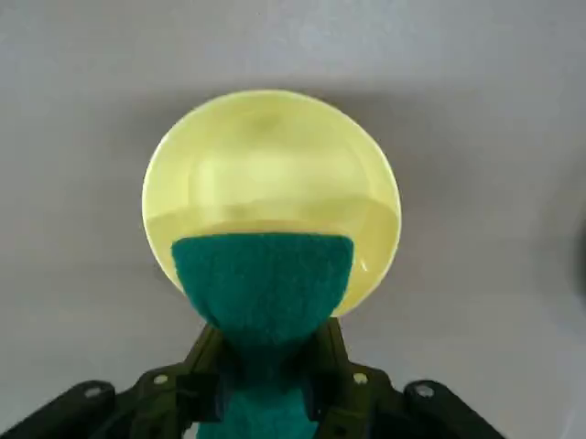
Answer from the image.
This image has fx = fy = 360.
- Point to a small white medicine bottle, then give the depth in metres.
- I can't spot any small white medicine bottle.
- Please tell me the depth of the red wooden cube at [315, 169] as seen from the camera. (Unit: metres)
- I can't tell, because I don't see any red wooden cube.
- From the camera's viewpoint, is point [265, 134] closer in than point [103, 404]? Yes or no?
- No
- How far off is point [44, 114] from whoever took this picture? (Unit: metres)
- 0.193 metres
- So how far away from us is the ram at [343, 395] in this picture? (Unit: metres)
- I can't tell, because I don't see any ram.
